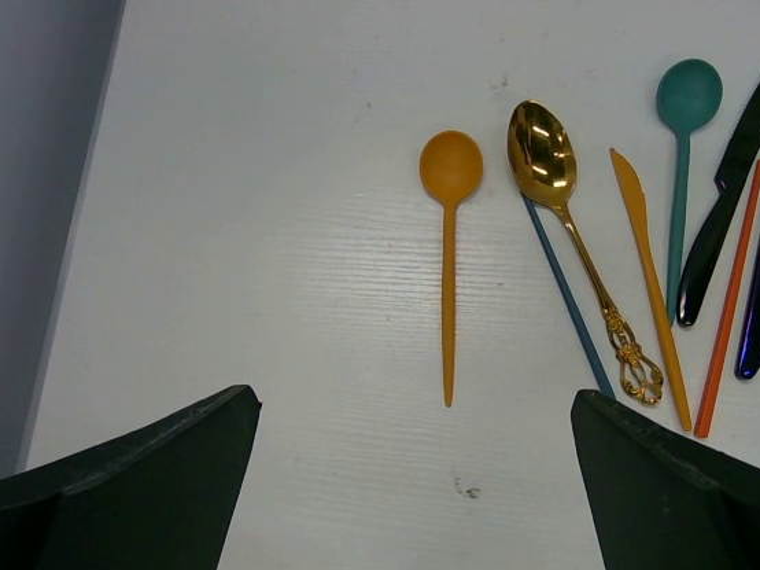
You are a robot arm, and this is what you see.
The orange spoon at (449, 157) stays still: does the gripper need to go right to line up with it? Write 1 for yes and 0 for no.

1

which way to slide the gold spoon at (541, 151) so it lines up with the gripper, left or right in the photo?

left

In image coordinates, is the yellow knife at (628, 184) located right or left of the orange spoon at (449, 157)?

right

